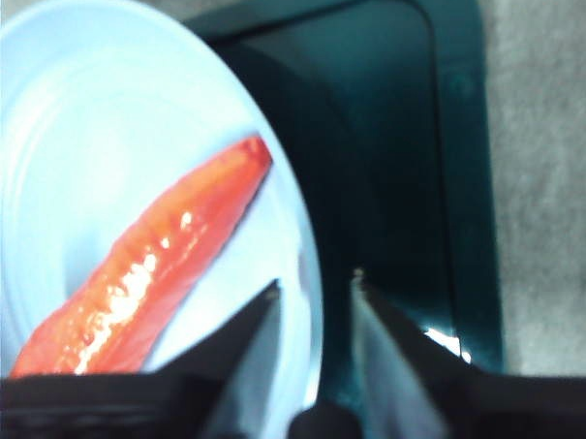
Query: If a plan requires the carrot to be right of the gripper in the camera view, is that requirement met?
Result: no
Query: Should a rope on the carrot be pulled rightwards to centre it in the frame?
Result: yes
